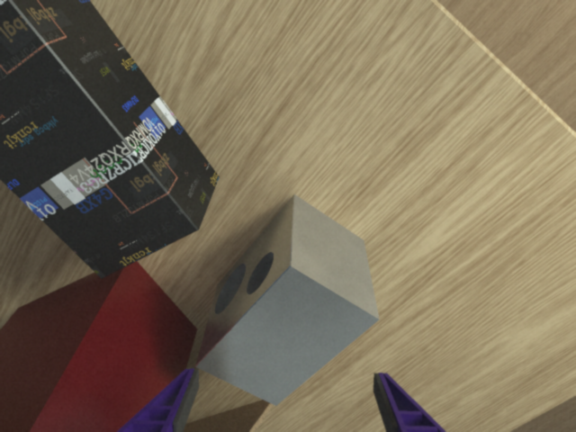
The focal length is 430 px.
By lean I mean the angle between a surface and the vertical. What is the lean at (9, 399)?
0 degrees
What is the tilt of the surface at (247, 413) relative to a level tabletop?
57 degrees
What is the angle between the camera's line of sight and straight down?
32 degrees
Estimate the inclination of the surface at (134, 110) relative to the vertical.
0 degrees
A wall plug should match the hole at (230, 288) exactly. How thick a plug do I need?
0.039 metres
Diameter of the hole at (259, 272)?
0.029 metres
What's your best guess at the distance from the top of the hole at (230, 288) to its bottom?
0.007 metres
